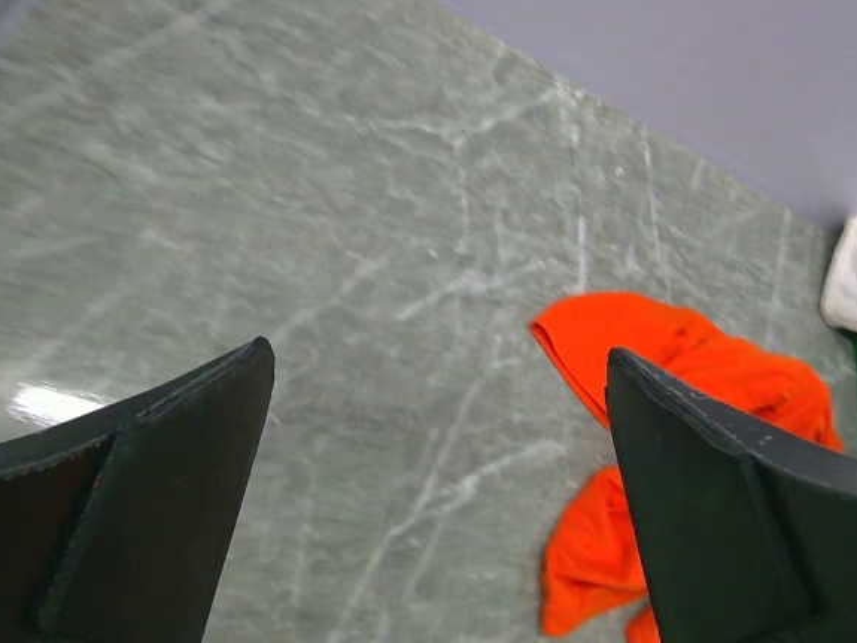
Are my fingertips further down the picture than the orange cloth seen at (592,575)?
No.
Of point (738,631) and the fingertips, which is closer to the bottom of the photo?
Point (738,631).
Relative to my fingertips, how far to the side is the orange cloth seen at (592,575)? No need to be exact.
4 in to the right.
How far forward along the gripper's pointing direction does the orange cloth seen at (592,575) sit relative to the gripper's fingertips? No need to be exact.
1 in.
